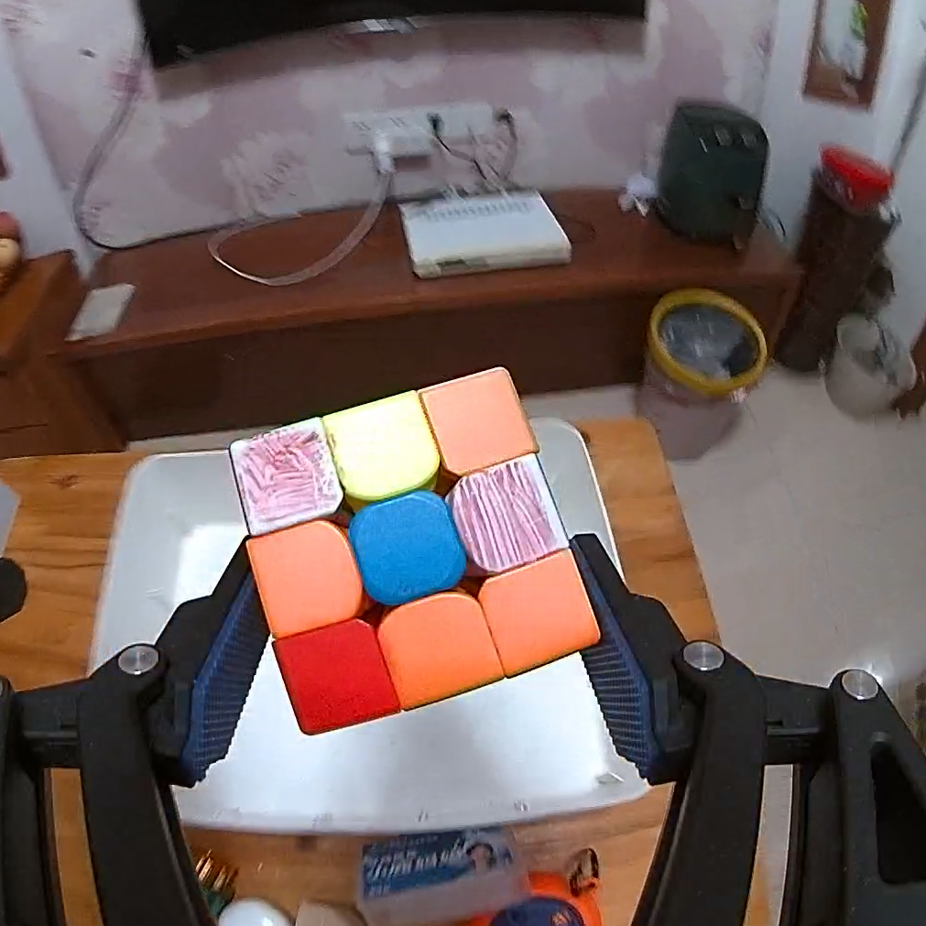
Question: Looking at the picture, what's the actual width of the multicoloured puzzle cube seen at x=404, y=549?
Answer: 5.2 centimetres

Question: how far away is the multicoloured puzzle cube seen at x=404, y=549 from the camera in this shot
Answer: 9.1 centimetres

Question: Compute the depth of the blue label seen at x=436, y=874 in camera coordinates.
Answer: 21.1 centimetres

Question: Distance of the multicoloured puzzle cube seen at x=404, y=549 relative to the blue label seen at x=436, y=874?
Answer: 24.6 centimetres

